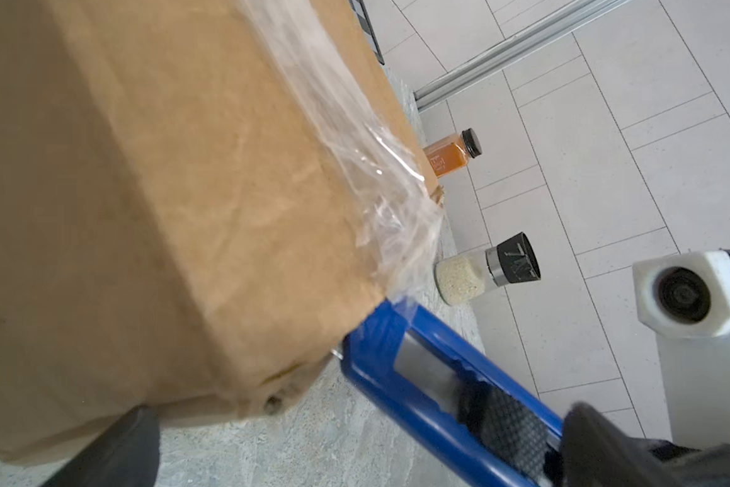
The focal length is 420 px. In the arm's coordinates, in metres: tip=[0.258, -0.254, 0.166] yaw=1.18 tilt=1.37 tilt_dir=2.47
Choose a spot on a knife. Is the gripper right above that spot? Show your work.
Knife: pixel (429, 390)
Where the gripper would land: (355, 429)
Error right in the picture ≈ 0.010 m
Error up in the picture ≈ 0.007 m
Picture right, in the arm's axes = (cos(yaw), sin(yaw)) = (cos(1.18), sin(1.18)) = (0.381, 0.925)
Picture up, in the arm's axes = (-sin(yaw), cos(yaw)) = (-0.925, 0.381)
Move = error right × picture right + error up × picture up = 0.010 × (0.381, 0.925) + 0.007 × (-0.925, 0.381) = (-0.003, 0.012) m
Goal = tip + move = (0.258, -0.254) + (-0.003, 0.012) = (0.255, -0.242) m
Distance to move = √((-0.003)² + 0.012²) = 0.012 m
Lined up (within 0.02 m)? 0.012 < 0.02, so yes
